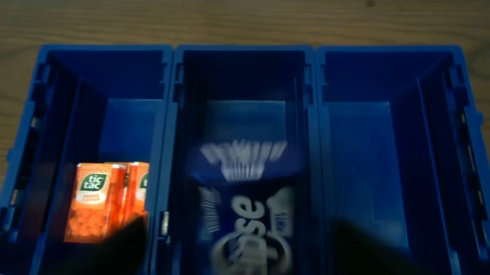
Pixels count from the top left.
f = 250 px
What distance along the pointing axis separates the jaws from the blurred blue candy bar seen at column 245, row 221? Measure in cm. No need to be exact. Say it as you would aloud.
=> six centimetres
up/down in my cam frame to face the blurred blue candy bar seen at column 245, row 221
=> down
